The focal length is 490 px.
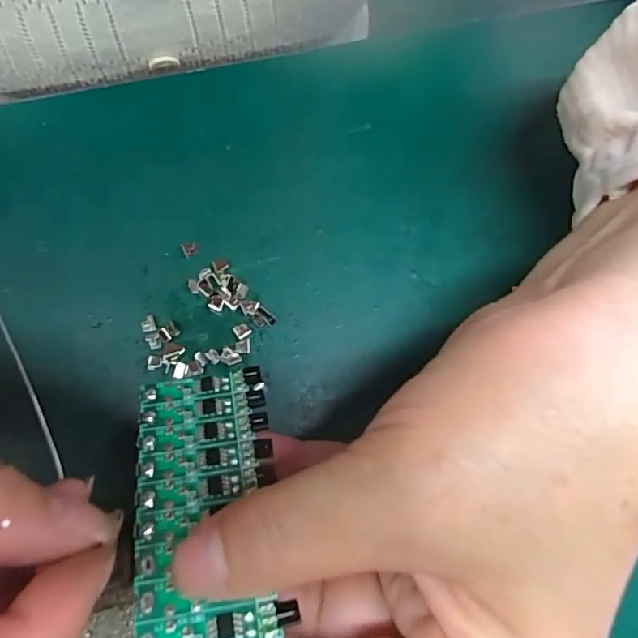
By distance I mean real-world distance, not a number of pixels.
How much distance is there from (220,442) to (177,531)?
0.083 ft

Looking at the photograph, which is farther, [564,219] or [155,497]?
[564,219]

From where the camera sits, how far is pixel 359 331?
0.186m

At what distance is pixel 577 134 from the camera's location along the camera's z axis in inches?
6.40

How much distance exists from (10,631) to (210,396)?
0.074 metres

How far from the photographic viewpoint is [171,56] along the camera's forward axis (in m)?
0.235

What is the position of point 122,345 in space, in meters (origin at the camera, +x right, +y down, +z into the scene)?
(-0.075, 0.010, 0.179)

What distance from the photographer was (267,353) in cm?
18.3

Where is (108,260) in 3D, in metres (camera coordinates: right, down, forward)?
(-0.083, -0.023, 0.186)

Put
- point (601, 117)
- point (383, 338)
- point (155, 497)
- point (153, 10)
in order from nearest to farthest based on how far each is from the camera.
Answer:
point (155, 497) → point (601, 117) → point (383, 338) → point (153, 10)

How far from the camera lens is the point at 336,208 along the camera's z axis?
0.199 m

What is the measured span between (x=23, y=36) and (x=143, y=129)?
0.240ft

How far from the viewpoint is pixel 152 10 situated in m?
0.212

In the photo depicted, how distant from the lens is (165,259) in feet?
0.617

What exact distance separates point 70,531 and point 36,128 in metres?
0.168

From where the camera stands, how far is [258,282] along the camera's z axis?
0.189 m

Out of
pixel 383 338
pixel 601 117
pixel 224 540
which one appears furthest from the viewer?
pixel 383 338

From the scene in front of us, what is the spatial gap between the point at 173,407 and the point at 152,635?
58 millimetres

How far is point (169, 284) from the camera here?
0.186 meters

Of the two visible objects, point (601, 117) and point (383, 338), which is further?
point (383, 338)

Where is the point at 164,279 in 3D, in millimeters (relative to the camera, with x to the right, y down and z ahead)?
(-61, -15, 186)

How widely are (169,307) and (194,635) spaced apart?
0.112m
